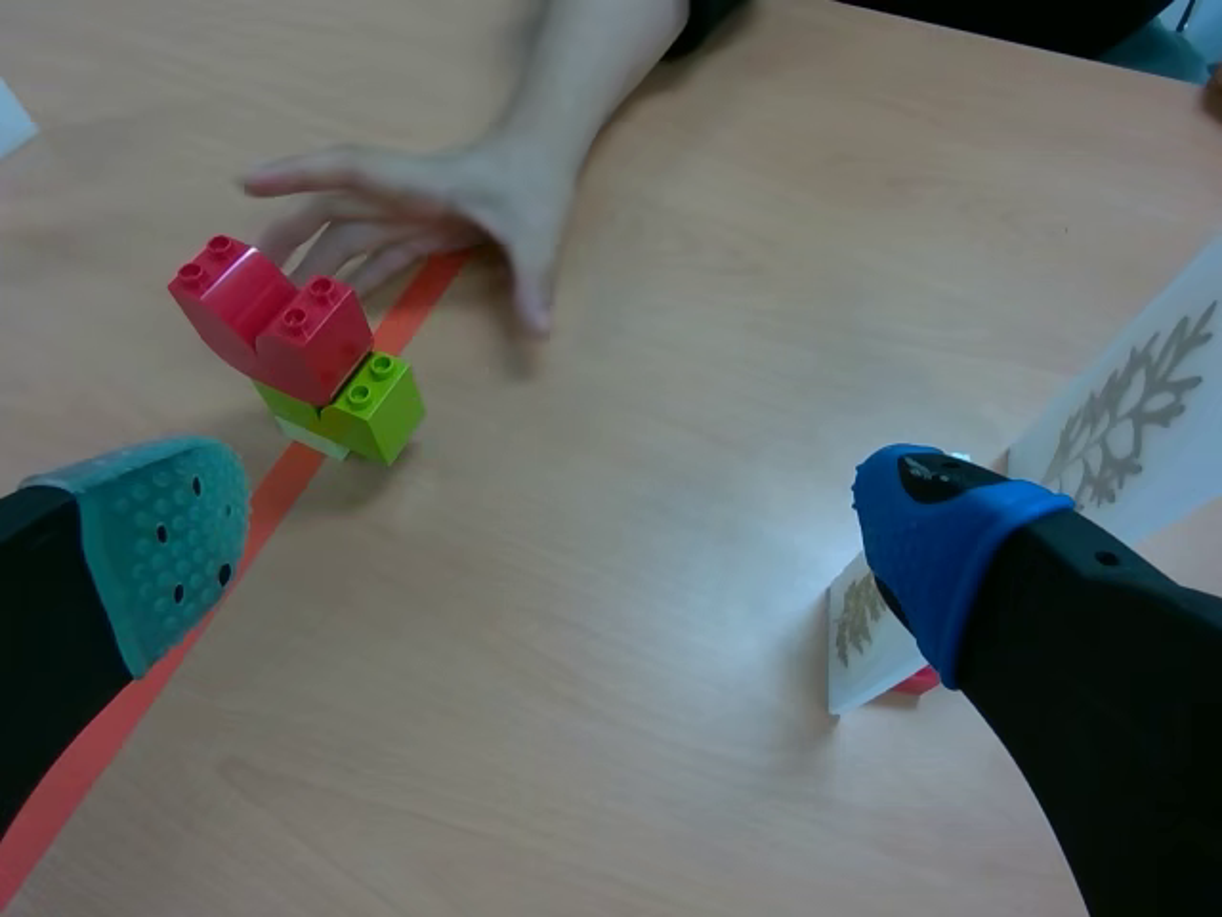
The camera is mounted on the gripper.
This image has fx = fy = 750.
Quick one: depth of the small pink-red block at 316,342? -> 0.270 meters
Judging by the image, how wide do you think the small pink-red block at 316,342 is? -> 0.036 meters
